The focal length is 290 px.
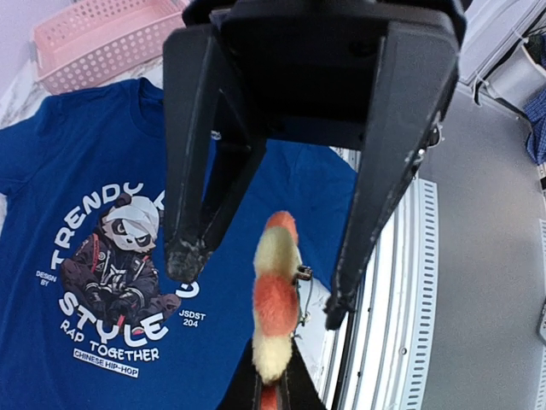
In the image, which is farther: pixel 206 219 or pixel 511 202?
pixel 511 202

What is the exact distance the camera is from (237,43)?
0.088 metres

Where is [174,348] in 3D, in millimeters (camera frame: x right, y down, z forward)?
(-115, 177, 306)

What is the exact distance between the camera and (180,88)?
7.9cm

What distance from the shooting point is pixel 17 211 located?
33.0 centimetres

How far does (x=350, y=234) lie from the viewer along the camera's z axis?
0.213ft

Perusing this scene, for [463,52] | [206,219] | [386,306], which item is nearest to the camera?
[206,219]

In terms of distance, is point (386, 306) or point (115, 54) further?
point (115, 54)

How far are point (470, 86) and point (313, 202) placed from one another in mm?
559

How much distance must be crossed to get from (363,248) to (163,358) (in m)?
0.332

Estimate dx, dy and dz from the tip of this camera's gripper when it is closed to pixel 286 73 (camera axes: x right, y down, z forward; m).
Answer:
(0.005, -0.098, 0.005)

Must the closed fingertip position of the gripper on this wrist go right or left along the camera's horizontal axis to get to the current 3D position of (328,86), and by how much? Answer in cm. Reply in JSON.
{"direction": "right", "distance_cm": 2.1}

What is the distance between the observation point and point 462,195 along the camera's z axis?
0.453 m

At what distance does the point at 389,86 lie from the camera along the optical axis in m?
0.061

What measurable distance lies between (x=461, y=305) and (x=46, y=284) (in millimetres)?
623

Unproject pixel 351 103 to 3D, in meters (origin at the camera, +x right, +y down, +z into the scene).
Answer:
(0.031, -0.037, 0.104)

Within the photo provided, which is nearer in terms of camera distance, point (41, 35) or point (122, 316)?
point (122, 316)

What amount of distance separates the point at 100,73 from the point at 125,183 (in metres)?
0.216

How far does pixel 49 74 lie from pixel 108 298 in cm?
34.9

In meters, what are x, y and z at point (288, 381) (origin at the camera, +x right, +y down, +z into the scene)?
(0.005, 0.047, 0.066)

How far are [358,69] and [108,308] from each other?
1.210 feet

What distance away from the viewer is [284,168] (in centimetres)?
39.4

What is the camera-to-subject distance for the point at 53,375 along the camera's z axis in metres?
0.263

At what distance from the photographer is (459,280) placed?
15.52 inches

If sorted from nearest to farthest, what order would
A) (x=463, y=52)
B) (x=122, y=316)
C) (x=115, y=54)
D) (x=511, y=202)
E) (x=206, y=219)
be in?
1. (x=206, y=219)
2. (x=122, y=316)
3. (x=115, y=54)
4. (x=511, y=202)
5. (x=463, y=52)

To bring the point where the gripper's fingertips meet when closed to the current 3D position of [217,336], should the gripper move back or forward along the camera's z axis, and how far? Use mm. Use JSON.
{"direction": "forward", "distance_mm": 226}

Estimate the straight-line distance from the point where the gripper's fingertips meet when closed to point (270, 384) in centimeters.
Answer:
2.5
